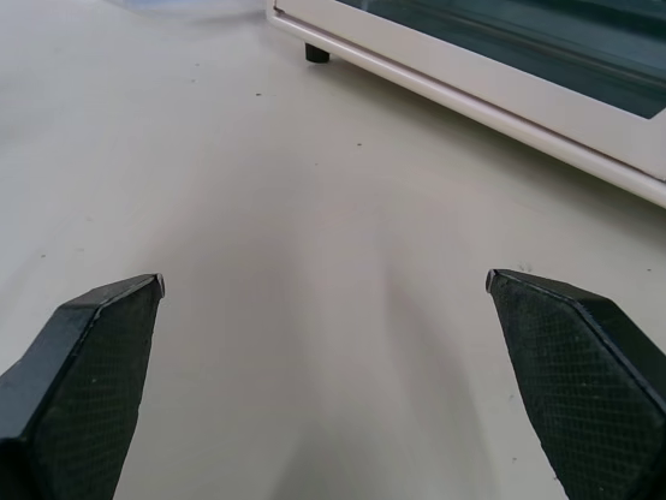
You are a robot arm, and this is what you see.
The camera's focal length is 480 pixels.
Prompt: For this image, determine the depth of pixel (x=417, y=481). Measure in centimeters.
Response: 11.6 cm

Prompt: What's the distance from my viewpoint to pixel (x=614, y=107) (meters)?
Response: 0.191 m

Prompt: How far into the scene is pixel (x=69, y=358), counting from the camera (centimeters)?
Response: 6.1 cm

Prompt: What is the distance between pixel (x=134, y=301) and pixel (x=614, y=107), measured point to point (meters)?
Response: 0.193 m

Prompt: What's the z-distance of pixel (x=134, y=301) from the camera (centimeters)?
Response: 8.2 cm

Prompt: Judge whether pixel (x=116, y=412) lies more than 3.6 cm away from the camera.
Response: Yes

